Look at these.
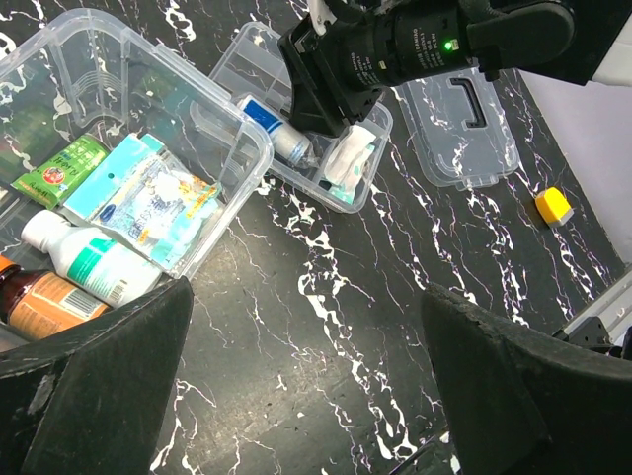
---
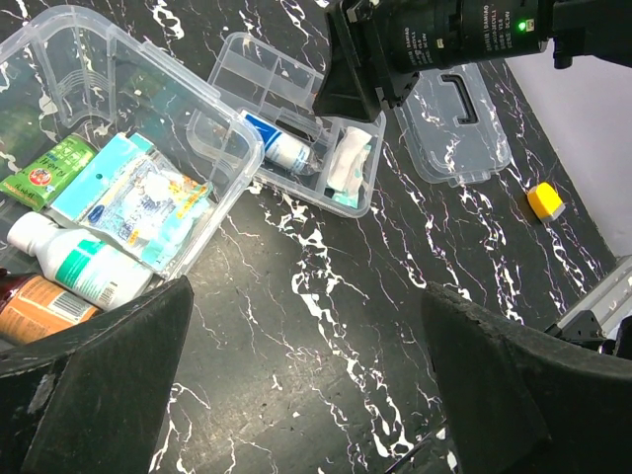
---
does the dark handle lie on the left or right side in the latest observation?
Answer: right
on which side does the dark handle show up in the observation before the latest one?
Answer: right
